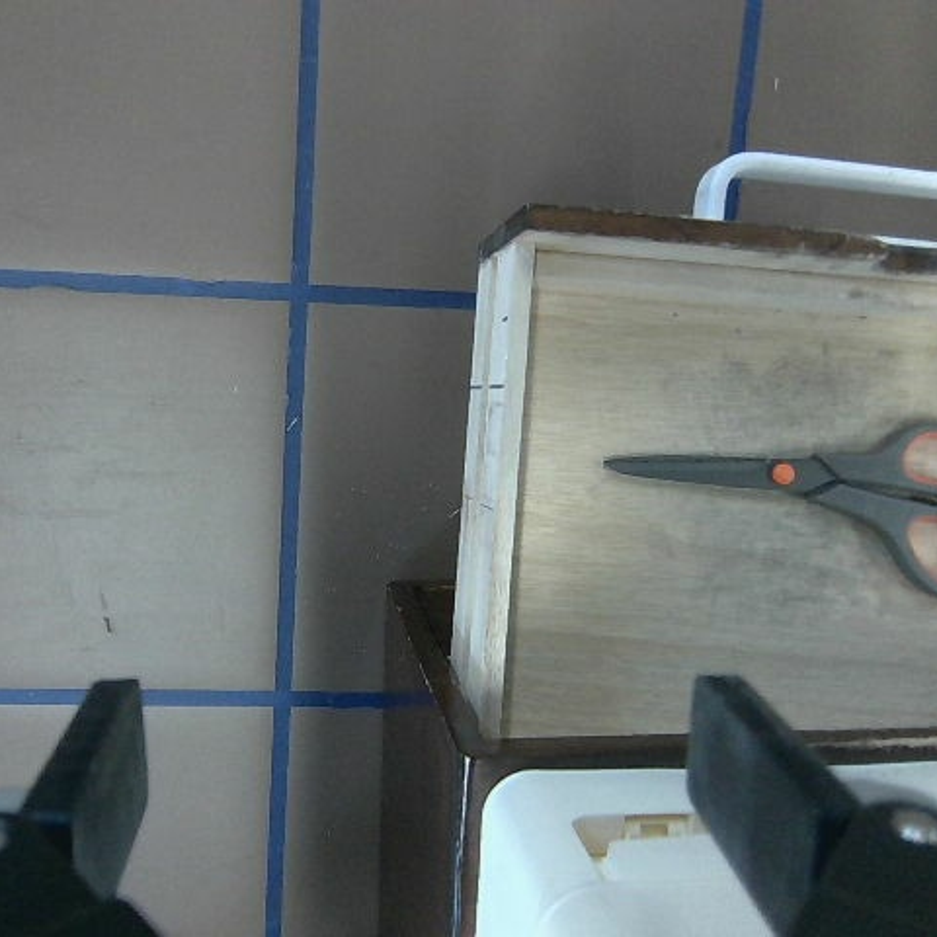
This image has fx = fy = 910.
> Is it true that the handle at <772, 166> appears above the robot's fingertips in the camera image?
Yes.
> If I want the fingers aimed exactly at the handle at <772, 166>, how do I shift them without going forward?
Right: 6.0in, up: 4.5in.
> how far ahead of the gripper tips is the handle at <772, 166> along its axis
Approximately 9.4in.
